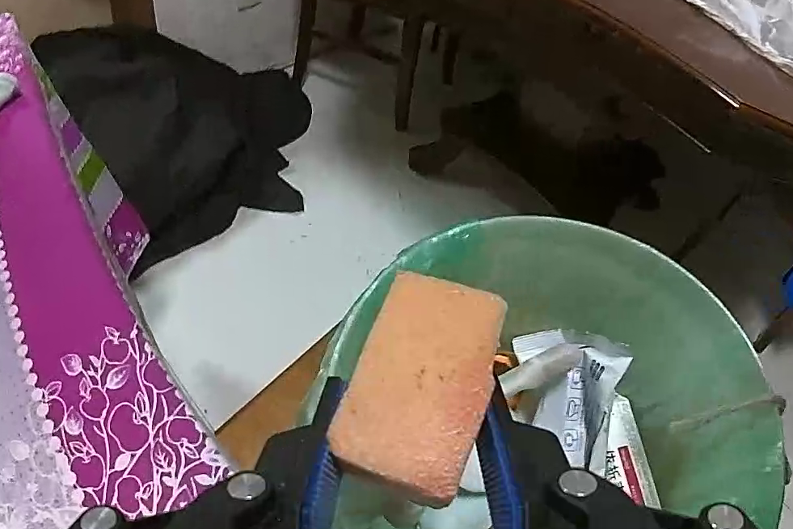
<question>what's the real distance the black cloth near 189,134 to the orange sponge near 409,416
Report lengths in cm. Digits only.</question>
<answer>121.5</answer>
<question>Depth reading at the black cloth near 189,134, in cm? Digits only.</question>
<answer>111.3</answer>
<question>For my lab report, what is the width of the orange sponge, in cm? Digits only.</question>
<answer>2.9</answer>
